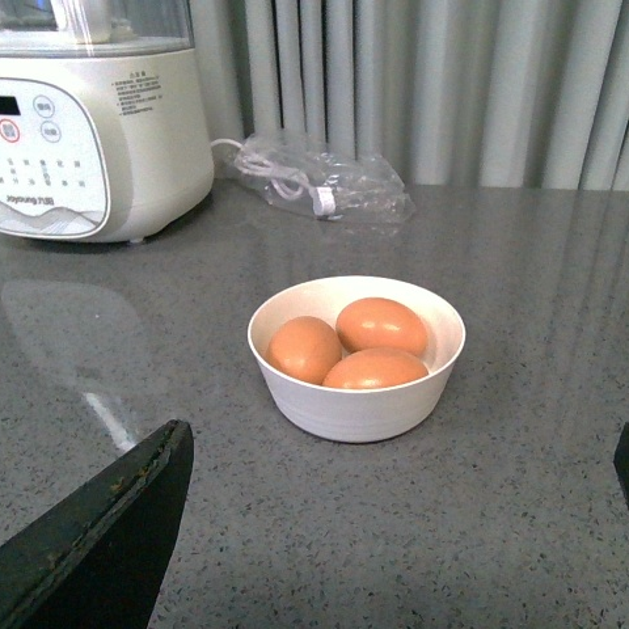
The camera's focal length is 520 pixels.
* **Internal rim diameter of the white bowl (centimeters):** 11.0 centimeters
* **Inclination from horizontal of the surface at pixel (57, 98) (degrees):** 89 degrees
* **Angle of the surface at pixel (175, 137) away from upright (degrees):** 2 degrees
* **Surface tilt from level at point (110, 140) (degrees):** 88 degrees
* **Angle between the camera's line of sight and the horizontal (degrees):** 30 degrees
